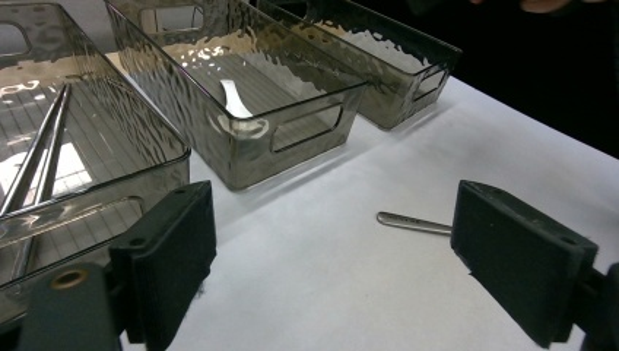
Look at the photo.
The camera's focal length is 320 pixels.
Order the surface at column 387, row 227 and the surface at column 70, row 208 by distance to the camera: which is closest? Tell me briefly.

The surface at column 70, row 208 is nearer the lens.

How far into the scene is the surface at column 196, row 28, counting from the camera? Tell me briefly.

Approximately 41.8 cm.

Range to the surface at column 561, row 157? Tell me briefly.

Depth: 43.4 cm.

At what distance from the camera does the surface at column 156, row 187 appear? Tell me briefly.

Close to 18.5 cm.

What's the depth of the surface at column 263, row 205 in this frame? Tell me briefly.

About 26.9 cm.

